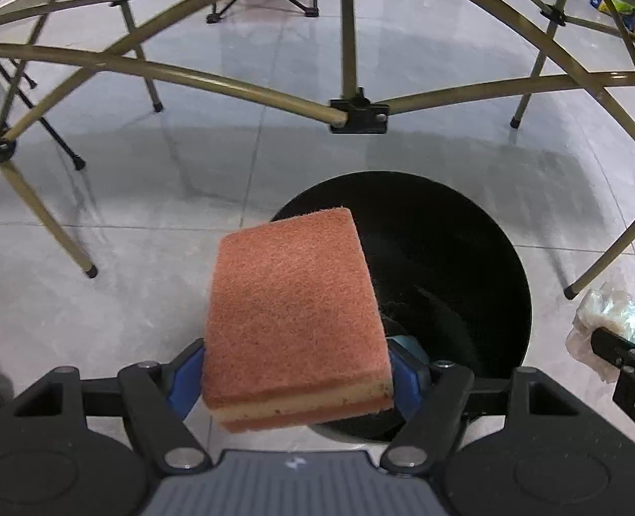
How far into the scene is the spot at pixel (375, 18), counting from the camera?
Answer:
102.0 centimeters
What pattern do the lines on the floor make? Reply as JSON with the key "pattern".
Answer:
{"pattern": "tiled"}
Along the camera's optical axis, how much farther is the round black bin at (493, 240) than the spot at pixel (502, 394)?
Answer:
21.5 centimeters
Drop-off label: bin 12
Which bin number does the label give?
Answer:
The label gives bin 12.
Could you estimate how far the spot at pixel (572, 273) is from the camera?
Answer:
58.9 centimeters
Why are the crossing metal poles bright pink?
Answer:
They aren't pink; they're gold-brown.
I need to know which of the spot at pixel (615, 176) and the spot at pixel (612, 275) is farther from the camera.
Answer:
the spot at pixel (615, 176)
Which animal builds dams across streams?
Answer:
The beaver.
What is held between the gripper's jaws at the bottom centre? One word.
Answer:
Sponge
